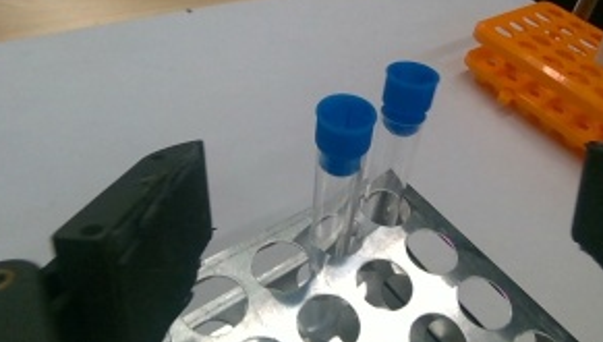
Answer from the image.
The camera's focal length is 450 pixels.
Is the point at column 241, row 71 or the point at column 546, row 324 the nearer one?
the point at column 546, row 324
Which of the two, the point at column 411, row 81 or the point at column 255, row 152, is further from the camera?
the point at column 255, row 152
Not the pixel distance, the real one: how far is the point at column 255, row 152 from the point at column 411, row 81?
6.4 inches
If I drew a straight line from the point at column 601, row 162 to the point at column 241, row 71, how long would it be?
11.0 inches
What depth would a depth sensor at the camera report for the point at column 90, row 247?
2.6 inches
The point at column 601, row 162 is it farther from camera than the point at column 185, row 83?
no
